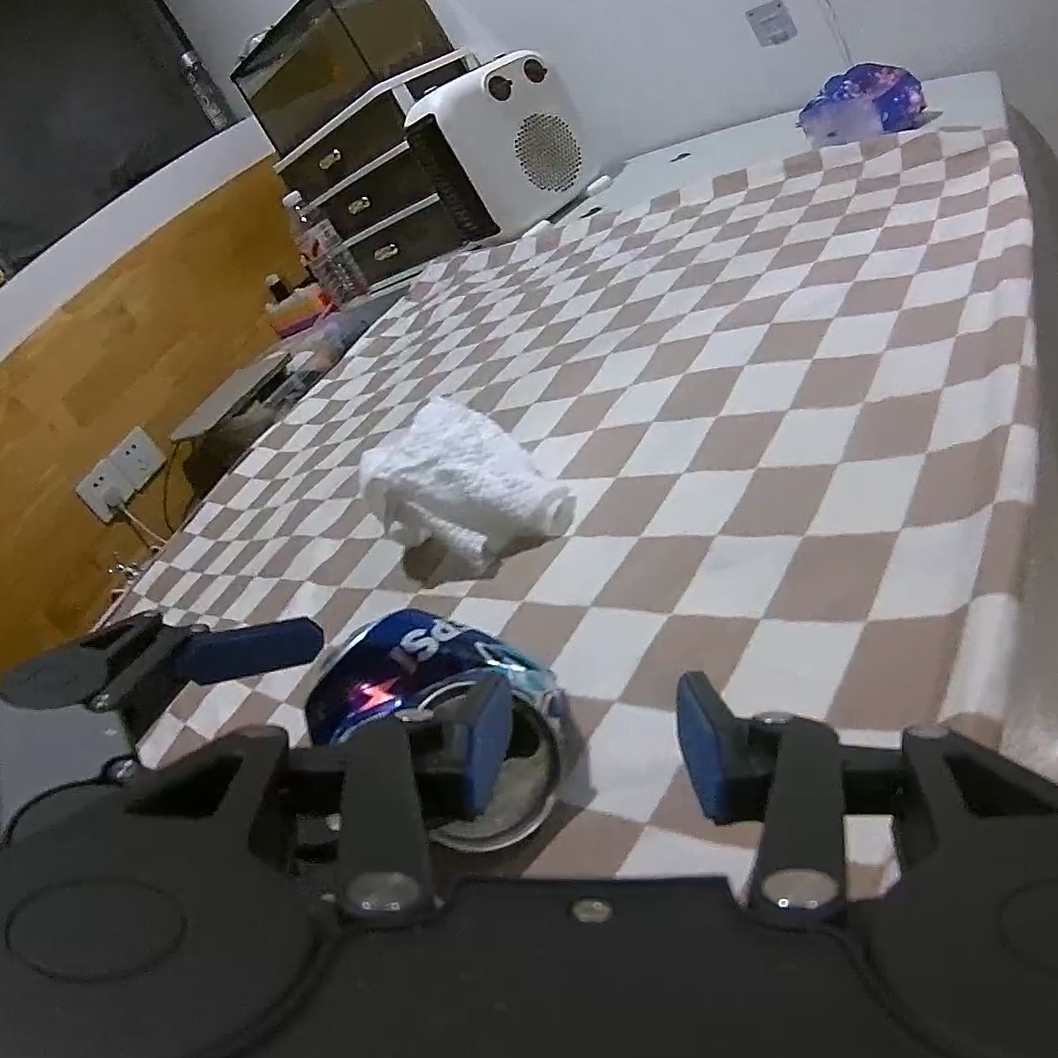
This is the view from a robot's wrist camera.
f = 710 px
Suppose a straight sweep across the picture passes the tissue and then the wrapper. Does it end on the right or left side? Right.
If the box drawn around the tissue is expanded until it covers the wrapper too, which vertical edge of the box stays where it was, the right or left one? Left.
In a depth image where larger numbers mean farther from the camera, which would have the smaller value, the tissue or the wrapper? The tissue.
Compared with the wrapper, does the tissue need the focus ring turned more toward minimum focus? Yes.
